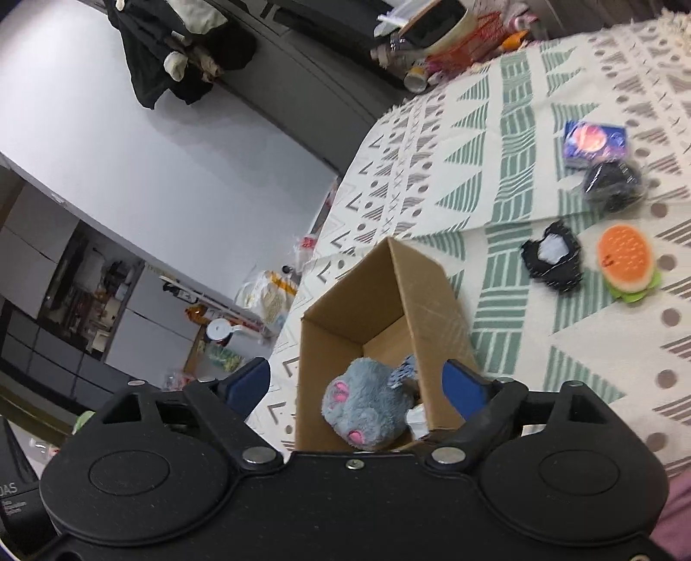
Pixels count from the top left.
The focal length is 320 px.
**Question:** What's the depth of the burger-shaped soft toy at pixel (x=626, y=263) in this frame?
**Answer:** 17 centimeters

**Question:** How far do you reckon the surface at (x=332, y=22) is from the surface at (x=213, y=37)?
**Answer:** 66 centimeters

**Question:** When you look at this photo, can you tell me which of the two, the surface at (x=476, y=285) or the open cardboard box at pixel (x=428, y=298), is positioned farther away from the camera that took it?
**Answer:** the surface at (x=476, y=285)

**Question:** Taking the blue packet at pixel (x=594, y=145) as the closer one, how much farther is the surface at (x=213, y=37)?
**Answer:** 64 centimeters

